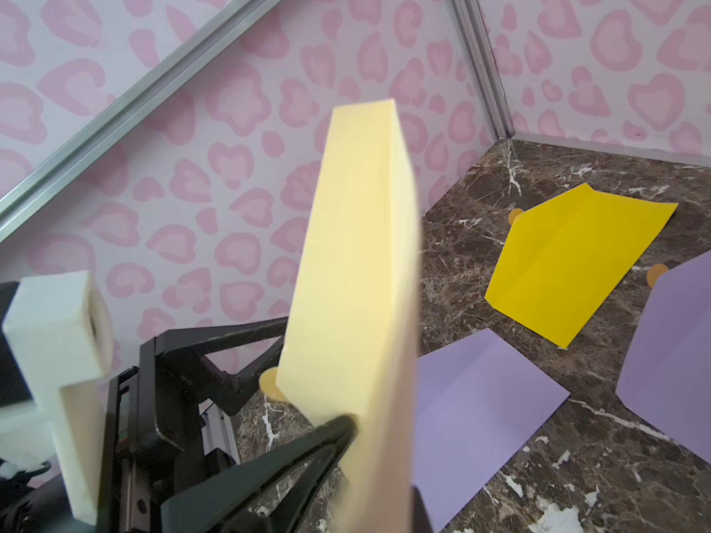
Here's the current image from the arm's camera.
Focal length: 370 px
Question: If you covered the right half of this photo with your hand, would most of the yellow envelope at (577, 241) still be visible?
Answer: No.

Question: Would the test x < width / 2 evaluate to true for the yellow envelope?
Answer: No.

